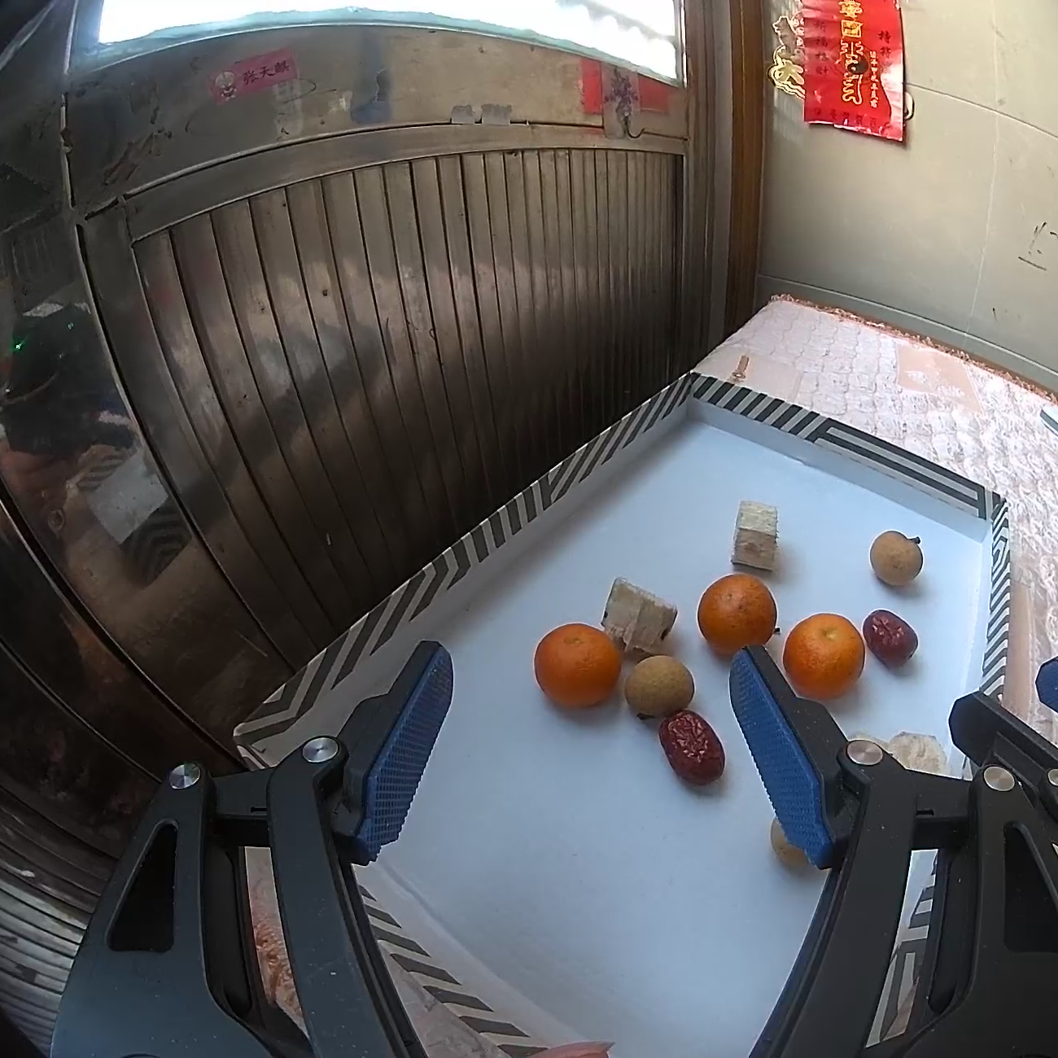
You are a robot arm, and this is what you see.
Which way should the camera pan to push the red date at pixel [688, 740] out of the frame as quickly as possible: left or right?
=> left
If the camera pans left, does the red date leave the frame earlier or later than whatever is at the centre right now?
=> earlier
